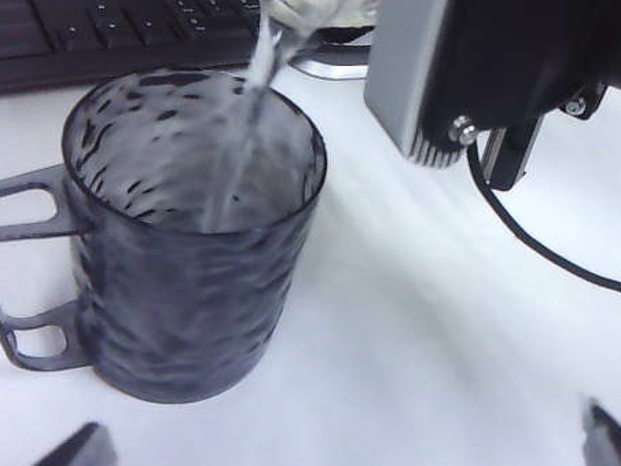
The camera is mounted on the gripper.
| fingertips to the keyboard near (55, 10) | 31.5 cm. |
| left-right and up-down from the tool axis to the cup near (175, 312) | Left by 5.5 cm; down by 3.6 cm. |
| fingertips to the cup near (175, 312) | 9.6 cm. |
